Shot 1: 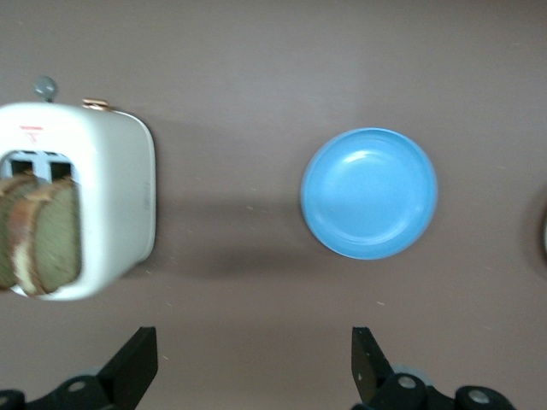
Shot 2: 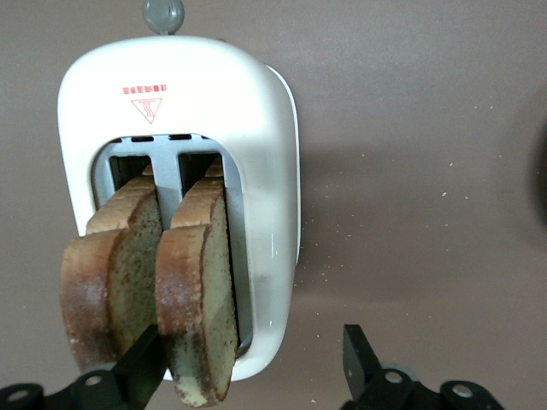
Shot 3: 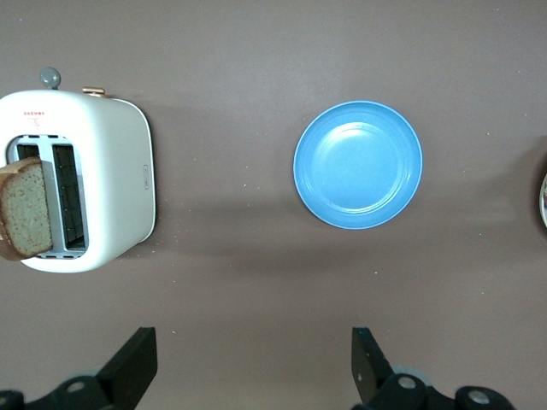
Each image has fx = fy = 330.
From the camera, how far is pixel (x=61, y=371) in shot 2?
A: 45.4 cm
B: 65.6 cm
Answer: A
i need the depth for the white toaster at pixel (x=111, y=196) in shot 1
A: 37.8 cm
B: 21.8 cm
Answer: A
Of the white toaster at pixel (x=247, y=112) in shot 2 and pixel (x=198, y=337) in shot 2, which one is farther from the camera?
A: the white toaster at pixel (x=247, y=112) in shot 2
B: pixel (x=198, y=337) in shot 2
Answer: A
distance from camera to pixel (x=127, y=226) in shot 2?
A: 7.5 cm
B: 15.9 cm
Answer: B
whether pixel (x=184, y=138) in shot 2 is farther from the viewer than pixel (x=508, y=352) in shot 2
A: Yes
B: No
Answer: B
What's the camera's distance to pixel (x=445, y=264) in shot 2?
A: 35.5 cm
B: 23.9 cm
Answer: A
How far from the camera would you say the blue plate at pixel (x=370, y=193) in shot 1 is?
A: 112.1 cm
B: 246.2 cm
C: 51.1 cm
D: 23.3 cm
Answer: C
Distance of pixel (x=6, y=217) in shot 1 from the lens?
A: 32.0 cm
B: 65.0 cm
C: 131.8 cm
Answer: A
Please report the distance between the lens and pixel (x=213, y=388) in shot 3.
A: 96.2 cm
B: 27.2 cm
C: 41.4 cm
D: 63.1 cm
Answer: D
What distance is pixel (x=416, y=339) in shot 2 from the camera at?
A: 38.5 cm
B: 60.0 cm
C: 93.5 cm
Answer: A
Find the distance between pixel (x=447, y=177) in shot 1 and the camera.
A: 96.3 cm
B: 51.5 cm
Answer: B
